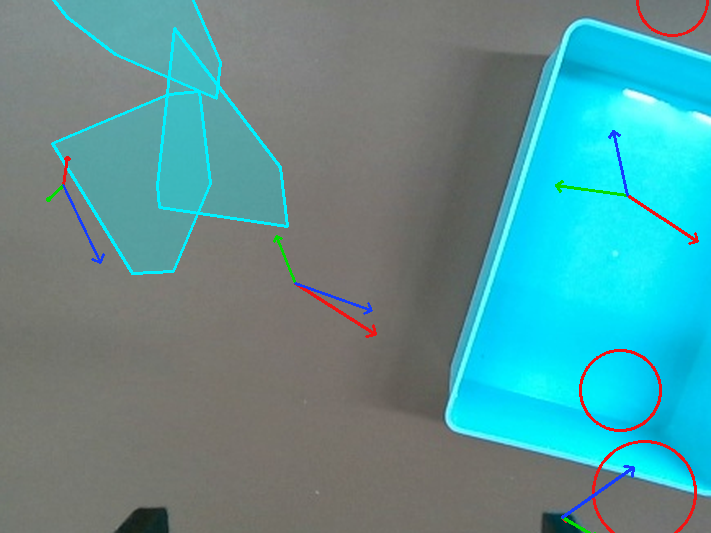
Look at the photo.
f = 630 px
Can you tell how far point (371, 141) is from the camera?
558 mm from the camera.
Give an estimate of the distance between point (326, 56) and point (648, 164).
approx 294 mm
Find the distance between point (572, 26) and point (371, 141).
It comes to 196 mm.
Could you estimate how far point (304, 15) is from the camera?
Its depth is about 544 mm.
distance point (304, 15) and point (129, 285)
Around 287 mm, point to point.
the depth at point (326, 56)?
Close to 548 mm.
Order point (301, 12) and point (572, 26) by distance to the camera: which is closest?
Looks like point (572, 26).
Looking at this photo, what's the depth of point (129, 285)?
Somewhere near 598 mm.
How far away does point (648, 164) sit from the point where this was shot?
Looks like 539 mm.
